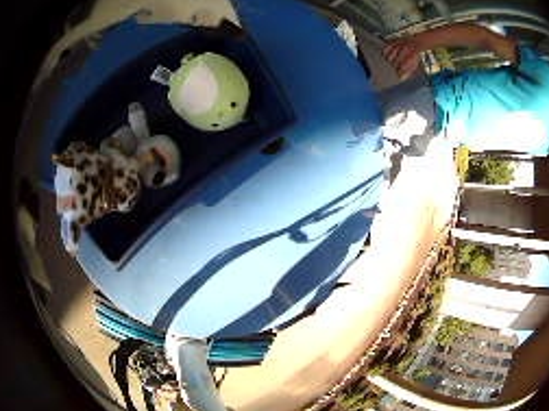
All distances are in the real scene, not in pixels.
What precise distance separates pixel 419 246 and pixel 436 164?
2.347 m

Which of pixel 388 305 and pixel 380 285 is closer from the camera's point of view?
pixel 380 285

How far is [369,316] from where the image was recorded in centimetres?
234.5

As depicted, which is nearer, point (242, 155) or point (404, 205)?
point (242, 155)

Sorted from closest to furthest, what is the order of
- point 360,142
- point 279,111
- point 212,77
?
point 212,77, point 279,111, point 360,142

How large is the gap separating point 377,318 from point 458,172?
7592 mm

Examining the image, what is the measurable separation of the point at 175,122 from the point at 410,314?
6.043 m

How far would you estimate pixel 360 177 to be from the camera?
20.06 inches

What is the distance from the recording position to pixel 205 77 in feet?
0.549

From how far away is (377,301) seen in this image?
2395mm

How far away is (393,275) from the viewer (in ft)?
8.227

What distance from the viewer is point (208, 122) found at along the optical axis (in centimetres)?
22.6

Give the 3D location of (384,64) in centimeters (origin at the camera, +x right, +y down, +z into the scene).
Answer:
(139.4, -191.5, 136.7)

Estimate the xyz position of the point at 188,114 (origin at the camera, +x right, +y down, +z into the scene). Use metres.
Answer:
(-0.133, -0.128, 0.210)

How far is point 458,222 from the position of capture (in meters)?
4.603

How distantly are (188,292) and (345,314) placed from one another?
241.3 cm

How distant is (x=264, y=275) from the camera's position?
40.8 cm

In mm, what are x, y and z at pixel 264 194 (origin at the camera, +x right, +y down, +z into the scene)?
(-23, -23, 371)

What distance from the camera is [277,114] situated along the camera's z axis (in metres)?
0.271

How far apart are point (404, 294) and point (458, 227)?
546.5cm

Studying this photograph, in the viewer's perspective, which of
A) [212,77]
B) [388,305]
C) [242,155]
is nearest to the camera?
[212,77]

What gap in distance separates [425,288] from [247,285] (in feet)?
19.974

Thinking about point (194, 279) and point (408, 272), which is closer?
point (194, 279)
